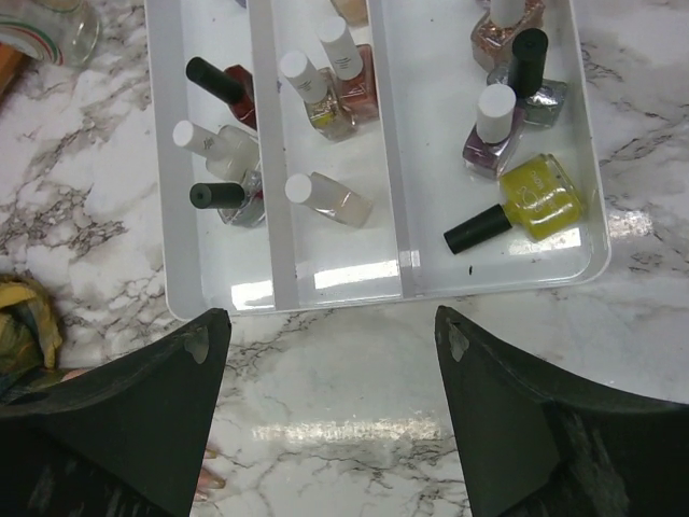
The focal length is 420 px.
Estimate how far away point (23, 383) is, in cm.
34.0
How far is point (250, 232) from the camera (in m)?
0.303
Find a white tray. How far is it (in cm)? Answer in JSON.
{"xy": [305, 261], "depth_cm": 28.8}
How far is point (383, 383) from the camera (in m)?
0.269
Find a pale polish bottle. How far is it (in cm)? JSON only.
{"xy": [328, 117], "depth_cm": 24.8}
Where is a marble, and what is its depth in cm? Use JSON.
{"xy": [331, 424], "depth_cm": 28.2}
